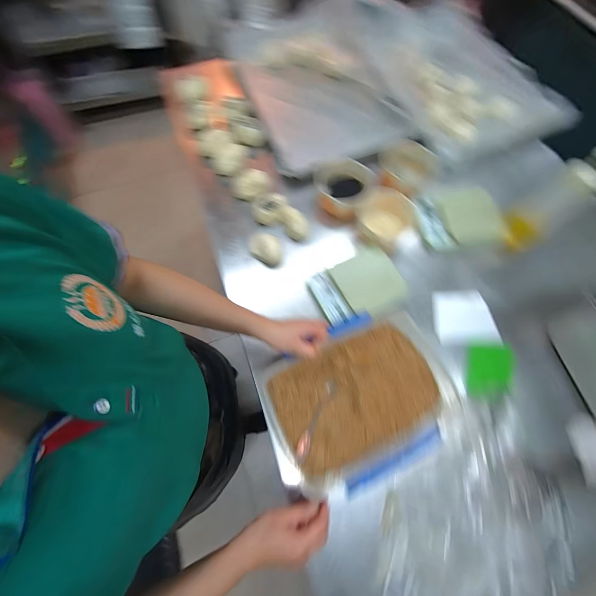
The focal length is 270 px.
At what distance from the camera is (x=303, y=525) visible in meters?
0.406

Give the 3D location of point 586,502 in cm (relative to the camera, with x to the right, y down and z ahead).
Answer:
(51.9, 36.7, 51.1)

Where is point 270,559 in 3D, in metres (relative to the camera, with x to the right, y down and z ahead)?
(-0.039, 0.354, 0.378)

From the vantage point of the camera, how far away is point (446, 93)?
82.8 centimetres

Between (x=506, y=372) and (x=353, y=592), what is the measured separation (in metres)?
0.480

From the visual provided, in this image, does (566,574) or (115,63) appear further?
(115,63)

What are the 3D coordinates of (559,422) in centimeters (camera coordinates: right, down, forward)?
(52.6, 25.0, 56.7)

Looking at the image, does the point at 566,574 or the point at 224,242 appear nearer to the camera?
the point at 566,574

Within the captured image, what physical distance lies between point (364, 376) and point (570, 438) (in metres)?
0.425

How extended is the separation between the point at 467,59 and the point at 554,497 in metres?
1.275

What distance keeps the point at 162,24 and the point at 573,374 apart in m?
2.595

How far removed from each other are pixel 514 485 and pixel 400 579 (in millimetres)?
234

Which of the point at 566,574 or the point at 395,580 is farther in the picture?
the point at 395,580

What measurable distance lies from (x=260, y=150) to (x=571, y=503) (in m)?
1.045

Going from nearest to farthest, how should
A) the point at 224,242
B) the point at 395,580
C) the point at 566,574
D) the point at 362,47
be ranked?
1. the point at 566,574
2. the point at 395,580
3. the point at 224,242
4. the point at 362,47

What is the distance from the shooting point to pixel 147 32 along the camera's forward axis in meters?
1.714

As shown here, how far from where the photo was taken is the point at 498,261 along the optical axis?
2.192ft

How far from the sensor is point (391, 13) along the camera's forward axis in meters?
0.722

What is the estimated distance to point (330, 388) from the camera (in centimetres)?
53.5

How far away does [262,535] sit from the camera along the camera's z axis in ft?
1.287

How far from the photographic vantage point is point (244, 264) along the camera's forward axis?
2.198ft

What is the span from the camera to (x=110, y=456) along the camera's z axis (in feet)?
0.673

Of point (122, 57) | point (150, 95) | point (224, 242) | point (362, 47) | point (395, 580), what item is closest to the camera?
point (395, 580)
